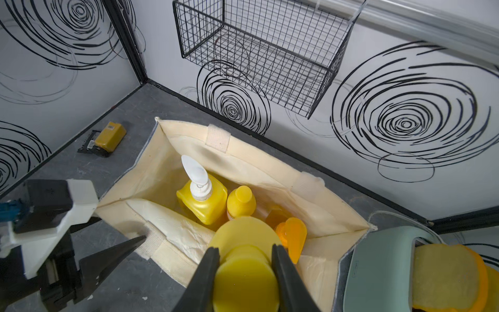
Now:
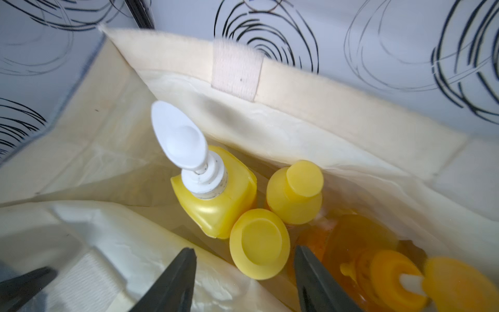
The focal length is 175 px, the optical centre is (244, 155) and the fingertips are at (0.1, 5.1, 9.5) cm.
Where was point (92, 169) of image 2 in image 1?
[142, 184]
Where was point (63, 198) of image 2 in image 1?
[130, 198]
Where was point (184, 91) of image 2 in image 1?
[189, 143]
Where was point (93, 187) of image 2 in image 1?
[140, 193]
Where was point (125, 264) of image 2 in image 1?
[163, 227]
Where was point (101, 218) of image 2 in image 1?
[148, 207]
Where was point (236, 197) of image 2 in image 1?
[217, 200]
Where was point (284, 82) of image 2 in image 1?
[239, 146]
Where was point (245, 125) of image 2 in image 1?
[221, 162]
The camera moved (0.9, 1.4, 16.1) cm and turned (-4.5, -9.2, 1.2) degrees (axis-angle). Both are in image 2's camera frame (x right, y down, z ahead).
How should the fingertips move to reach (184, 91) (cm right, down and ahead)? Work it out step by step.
Match in image 1: (189, 143)
Lens distortion: small, but non-square pixels can throw off triangulation
Depth ~ 17.4 cm
Right of the camera ~ -6.0 cm
Down from the camera ~ -5.9 cm
Offset = (right, down, depth) - fingertips = (-6.0, -5.9, 17.4) - (0.1, 5.1, 9.5) = (-6.1, -11.0, 7.9) cm
If I closed now, would that point be between the fingertips? no
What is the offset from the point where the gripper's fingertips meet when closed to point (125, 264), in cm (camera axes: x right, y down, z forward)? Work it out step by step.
Match in image 1: (163, 227)
Lens distortion: small
Without the rotation = (163, 227) rotated by (4.5, 9.2, -1.2) degrees = (198, 209)
Parallax in x = 198 - 125 = 73 px
Pixels from centre = 198 - 244 = -46 px
Depth = (focal length * move right - pixels from centre * move ahead) / parallax = (175 * 0.9 - (-46) * 16.1) / 73 = (157.5 - (-740.6)) / 73 = 898.1 / 73 = 12.3 cm
Right of the camera ~ -8.4 cm
Down from the camera ~ 7.2 cm
Offset = (right, down, depth) - fingertips = (-8.4, 7.2, 12.3) - (0.1, 5.1, 9.5) = (-8.5, 2.1, 2.8) cm
If I closed now, would that point be between the fingertips? no
